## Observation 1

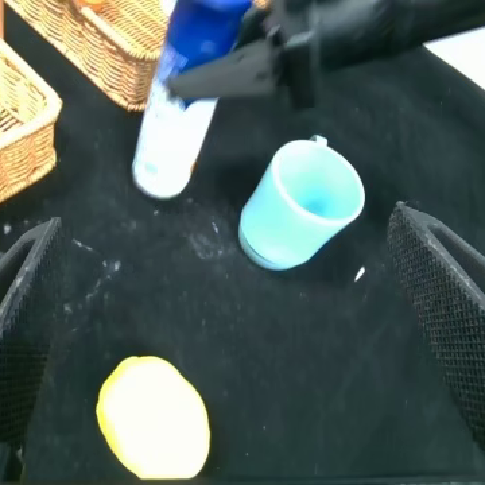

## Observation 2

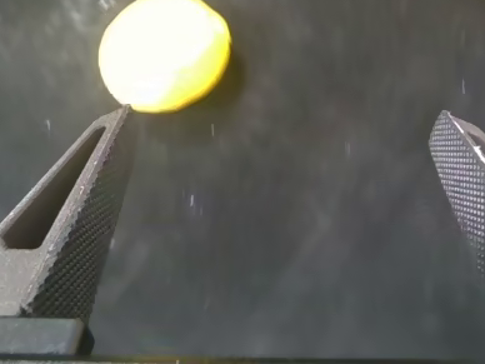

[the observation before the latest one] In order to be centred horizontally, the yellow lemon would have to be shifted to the right.
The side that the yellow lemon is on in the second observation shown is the left.
